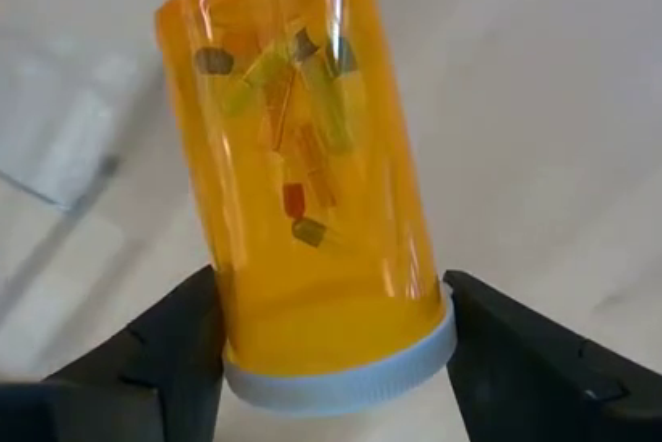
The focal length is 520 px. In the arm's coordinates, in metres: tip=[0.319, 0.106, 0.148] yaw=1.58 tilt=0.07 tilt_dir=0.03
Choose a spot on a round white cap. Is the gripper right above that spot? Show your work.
Round white cap: pixel (340, 392)
Going straight down, the gripper lands at: (344, 295)
Gap right in the picture ≈ -0.004 m
Gap up in the picture ≈ 0.003 m
Picture right, in the arm's axes = (cos(yaw), sin(yaw)) = (cos(1.58), sin(1.58)) = (-0.009, 1.000)
Picture up, in the arm's axes = (-sin(yaw), cos(yaw)) = (-1.000, -0.009)
Move = gap right · picture right + gap up · picture up = -0.004 · (-0.009, 1.000) + 0.003 · (-1.000, -0.009) = (-0.003, -0.004) m
Goal = tip + move = (0.319, 0.106) + (-0.003, -0.004) = (0.316, 0.102) m
Distance to move = √((-0.003)² + (-0.004)²) = 0.005 m
Lined up (within 0.02 m)? 0.005 < 0.02, so yes
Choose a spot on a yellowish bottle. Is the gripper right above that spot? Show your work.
Yellowish bottle: pixel (271, 41)
Going straight down, the gripper lands at: (344, 295)
Gap right in the picture ≈ -0.015 m
Gap up in the picture ≈ 0.052 m
Picture right, in the arm's axes = (cos(yaw), sin(yaw)) = (cos(1.58), sin(1.58)) = (-0.009, 1.000)
Picture up, in the arm's axes = (-sin(yaw), cos(yaw)) = (-1.000, -0.009)
Move = gap right · picture right + gap up · picture up = -0.015 · (-0.009, 1.000) + 0.052 · (-1.000, -0.009) = (-0.052, -0.015) m
Goal = tip + move = (0.319, 0.106) + (-0.052, -0.015) = (0.267, 0.091) m
Distance to move = √((-0.052)² + (-0.015)²) = 0.054 m
Lined up (within 0.02 m)? 0.054 ≥ 0.02, so no
